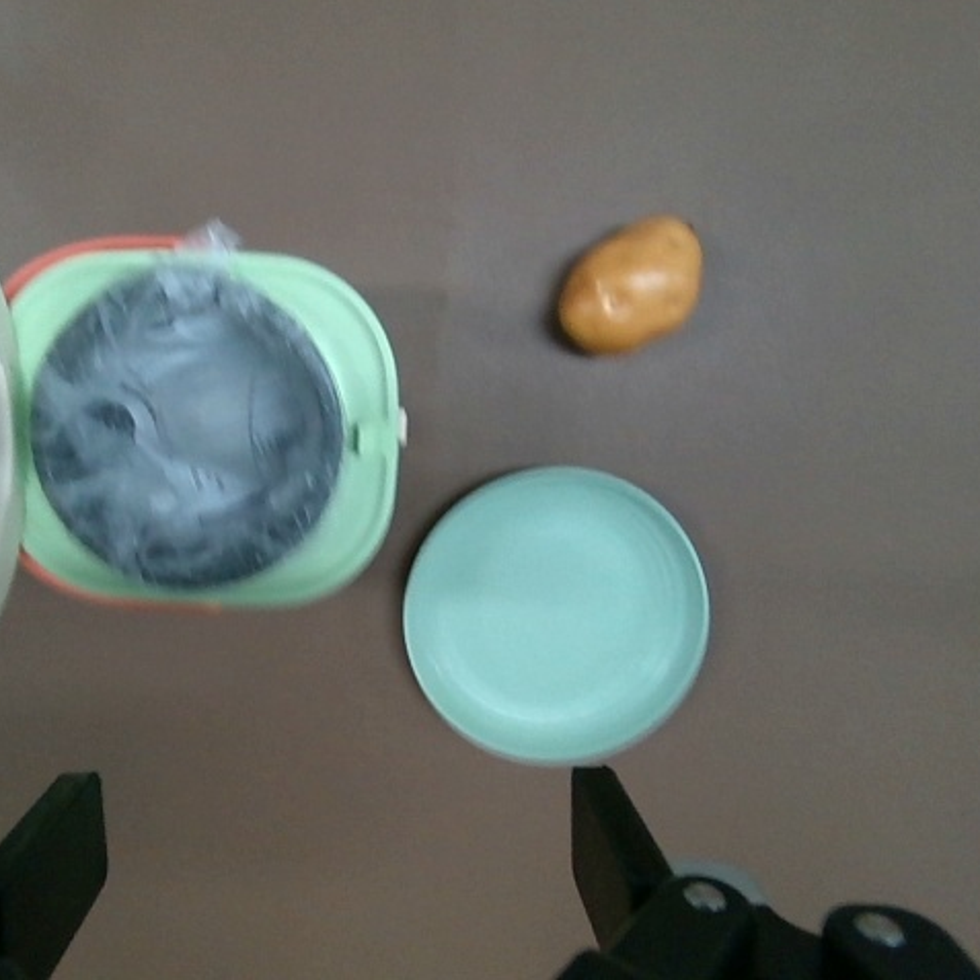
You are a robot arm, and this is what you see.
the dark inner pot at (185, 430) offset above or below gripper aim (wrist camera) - up by 5 cm
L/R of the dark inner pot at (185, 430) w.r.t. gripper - left
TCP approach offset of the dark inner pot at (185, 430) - 19 cm
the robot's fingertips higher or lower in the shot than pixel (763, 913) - higher
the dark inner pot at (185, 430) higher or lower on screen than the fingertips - higher
